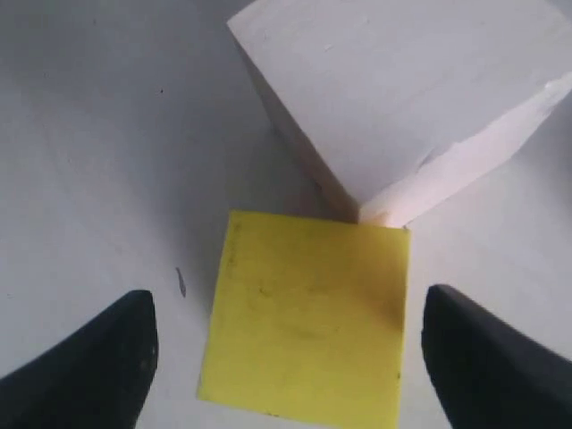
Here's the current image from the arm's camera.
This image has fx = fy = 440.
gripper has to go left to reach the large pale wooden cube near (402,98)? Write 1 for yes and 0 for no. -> 0
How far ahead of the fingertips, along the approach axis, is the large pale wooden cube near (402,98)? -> 2.8 cm more.
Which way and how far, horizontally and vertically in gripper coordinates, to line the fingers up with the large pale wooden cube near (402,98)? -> Move 3.3 cm to the right and 5.6 cm up.
